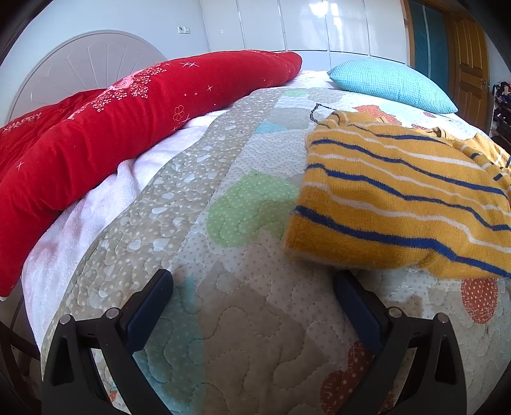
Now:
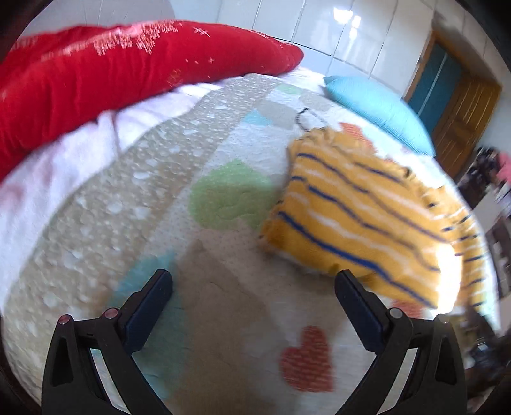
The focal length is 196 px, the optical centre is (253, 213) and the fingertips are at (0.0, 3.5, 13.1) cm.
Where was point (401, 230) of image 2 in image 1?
[451, 192]
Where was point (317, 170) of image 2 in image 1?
[335, 152]
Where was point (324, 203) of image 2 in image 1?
[352, 185]
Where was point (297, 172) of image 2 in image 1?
[311, 160]
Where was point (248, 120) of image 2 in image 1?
[260, 131]
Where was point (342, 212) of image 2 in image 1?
[376, 189]
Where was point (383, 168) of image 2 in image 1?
[410, 132]
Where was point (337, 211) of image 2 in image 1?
[370, 190]
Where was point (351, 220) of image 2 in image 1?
[389, 196]
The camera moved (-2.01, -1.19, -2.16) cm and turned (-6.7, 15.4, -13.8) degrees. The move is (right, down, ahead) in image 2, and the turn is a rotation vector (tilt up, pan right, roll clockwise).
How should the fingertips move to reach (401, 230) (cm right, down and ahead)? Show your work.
In image 1: (451, 192)
Lens distortion: too large to triangulate
Depth ≈ 15.5 cm
Right of the camera ≈ 14.9 cm
Down from the camera ≈ 1.7 cm
Offset = (right, down, depth) - fingertips = (14.9, 1.7, 15.5) - (0.0, 3.5, 13.1) = (14.9, -1.8, 2.4) cm
Would the fingertips close on that exact spot? no
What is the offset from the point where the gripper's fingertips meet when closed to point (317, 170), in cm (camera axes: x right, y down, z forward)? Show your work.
In image 1: (335, 152)
Lens distortion: too large to triangulate
Depth ≈ 16.0 cm
Right of the camera ≈ 5.6 cm
Down from the camera ≈ -3.7 cm
Offset = (right, down, depth) - fingertips = (5.6, -3.7, 16.0) - (0.0, 3.5, 13.1) = (5.6, -7.2, 2.9) cm
Would the fingertips close on that exact spot? no
